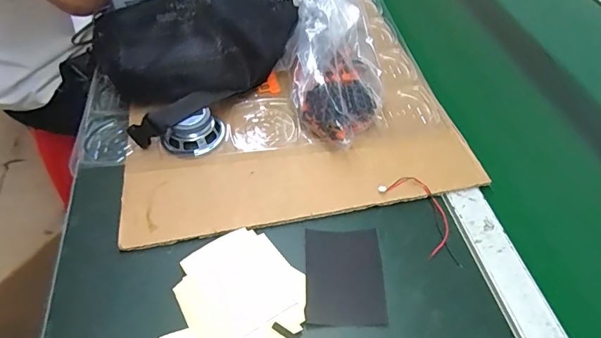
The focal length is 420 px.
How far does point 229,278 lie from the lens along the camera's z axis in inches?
15.30

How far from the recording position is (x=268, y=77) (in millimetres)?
568

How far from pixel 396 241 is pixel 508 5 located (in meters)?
1.210

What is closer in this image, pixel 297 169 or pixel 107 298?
pixel 107 298

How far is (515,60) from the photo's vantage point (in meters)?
1.411

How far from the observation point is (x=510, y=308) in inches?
14.85

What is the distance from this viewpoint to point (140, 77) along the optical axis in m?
0.516

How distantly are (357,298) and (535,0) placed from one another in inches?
50.63

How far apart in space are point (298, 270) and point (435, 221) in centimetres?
15.3

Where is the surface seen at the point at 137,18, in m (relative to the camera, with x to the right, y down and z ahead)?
(-0.191, -0.176, 0.498)

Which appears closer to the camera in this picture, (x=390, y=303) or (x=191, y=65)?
(x=390, y=303)

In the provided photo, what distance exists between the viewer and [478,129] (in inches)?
60.88

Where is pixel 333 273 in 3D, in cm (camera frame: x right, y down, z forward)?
(3.2, 9.9, 40.0)

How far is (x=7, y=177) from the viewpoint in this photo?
1419mm

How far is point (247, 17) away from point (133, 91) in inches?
6.92

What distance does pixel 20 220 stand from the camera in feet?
4.202

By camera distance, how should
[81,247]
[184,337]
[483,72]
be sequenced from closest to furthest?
[184,337]
[81,247]
[483,72]

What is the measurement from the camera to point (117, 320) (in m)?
0.376

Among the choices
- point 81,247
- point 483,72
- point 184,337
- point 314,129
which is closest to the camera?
point 184,337

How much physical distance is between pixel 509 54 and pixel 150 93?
1285 millimetres

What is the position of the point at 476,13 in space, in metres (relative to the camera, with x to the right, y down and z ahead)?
(0.613, -0.540, 1.477)

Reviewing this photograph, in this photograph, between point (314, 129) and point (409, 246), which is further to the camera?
point (314, 129)

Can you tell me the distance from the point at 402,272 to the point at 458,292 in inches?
2.03
